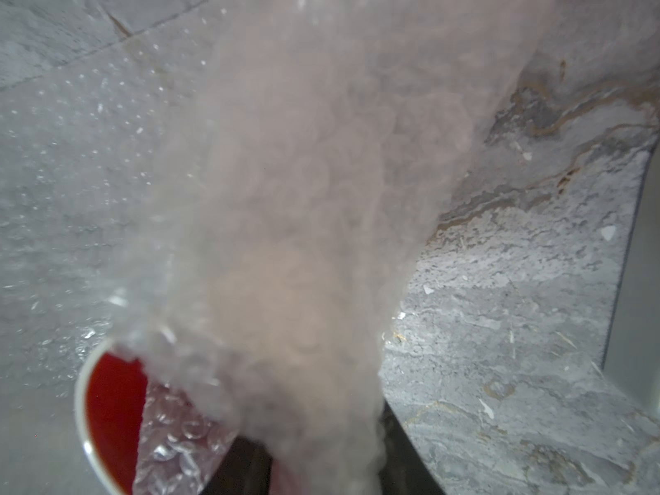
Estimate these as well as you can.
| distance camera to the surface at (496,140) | 12 cm. |
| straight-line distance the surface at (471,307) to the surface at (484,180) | 6 cm. |
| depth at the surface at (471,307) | 14 cm. |
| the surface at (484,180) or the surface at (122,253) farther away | The surface at (122,253). |
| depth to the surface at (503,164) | 12 cm. |
